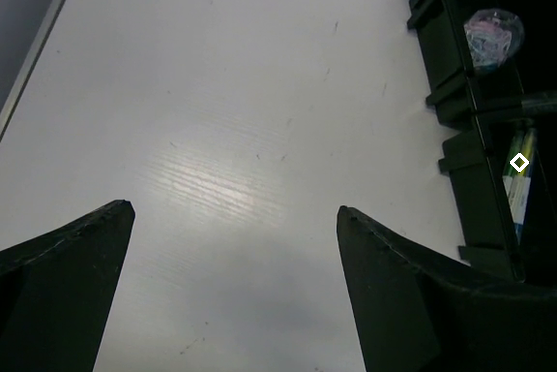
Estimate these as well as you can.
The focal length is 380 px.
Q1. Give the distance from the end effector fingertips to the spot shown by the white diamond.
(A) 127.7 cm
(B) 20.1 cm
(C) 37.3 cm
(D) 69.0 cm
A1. (C)

